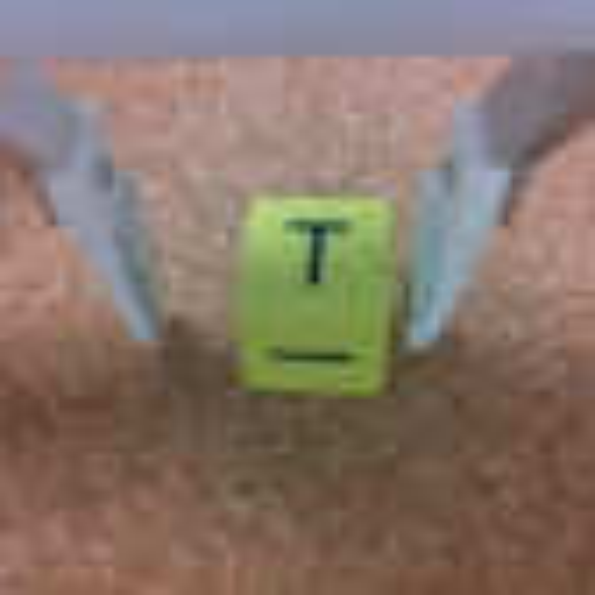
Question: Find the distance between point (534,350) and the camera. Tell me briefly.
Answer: 19.6 cm or so.

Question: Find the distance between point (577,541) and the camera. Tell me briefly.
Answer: 16.6 cm or so.

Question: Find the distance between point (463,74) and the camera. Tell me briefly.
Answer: 26.9 cm or so.

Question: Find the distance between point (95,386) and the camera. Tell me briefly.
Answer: 18.9 cm or so.

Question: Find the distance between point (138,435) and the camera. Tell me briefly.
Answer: 18.1 cm or so.

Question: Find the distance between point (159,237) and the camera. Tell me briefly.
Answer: 21.9 cm or so.

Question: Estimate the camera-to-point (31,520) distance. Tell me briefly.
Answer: Its depth is about 16.9 cm.

